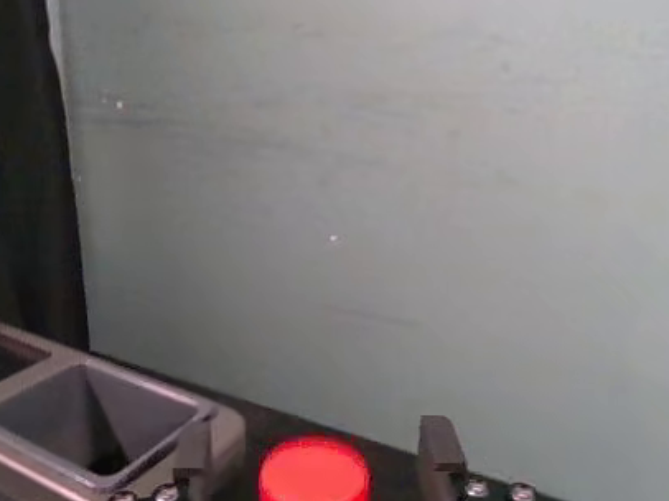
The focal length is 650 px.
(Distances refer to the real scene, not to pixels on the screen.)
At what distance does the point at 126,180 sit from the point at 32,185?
5.22 inches

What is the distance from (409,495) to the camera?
0.430 meters

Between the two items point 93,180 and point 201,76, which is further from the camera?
point 93,180

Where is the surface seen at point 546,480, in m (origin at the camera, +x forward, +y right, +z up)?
(0.766, 0.234, -0.255)

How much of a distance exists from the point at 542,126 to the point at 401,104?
14.5 cm

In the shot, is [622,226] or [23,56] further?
[23,56]

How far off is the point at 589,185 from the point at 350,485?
551 millimetres

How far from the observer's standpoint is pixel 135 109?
83.9 centimetres

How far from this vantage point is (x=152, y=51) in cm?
80.1

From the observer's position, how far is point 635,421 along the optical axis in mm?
703

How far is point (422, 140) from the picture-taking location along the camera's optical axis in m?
0.701

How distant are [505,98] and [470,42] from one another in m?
0.066

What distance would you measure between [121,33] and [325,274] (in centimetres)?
41.2

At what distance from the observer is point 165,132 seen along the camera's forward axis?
829mm

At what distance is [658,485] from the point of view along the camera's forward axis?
71.5 centimetres

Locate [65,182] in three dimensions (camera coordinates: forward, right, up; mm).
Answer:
(886, -383, 97)

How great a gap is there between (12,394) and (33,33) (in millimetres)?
746

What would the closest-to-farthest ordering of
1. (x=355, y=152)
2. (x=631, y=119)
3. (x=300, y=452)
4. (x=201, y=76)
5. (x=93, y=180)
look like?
(x=300, y=452) < (x=631, y=119) < (x=355, y=152) < (x=201, y=76) < (x=93, y=180)

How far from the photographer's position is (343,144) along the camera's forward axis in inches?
28.98

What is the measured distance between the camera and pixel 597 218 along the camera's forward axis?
2.153 feet

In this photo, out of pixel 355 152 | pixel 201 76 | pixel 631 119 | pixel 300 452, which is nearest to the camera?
pixel 300 452

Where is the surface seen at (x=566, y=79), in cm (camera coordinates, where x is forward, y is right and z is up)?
(62.8, 21.8, 16.3)

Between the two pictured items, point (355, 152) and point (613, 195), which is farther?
point (355, 152)
